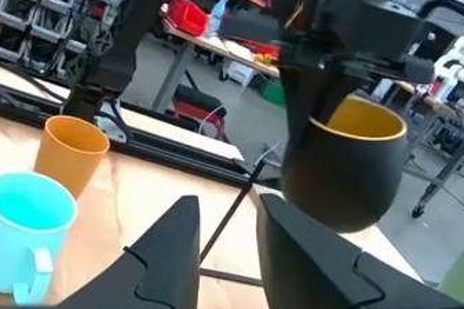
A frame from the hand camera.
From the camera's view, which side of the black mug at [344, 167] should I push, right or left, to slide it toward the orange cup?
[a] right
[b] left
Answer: [a]
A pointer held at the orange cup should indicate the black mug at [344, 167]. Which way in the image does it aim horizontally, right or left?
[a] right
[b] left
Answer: [a]
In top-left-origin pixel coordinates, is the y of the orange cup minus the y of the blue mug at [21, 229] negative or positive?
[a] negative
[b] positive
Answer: [a]
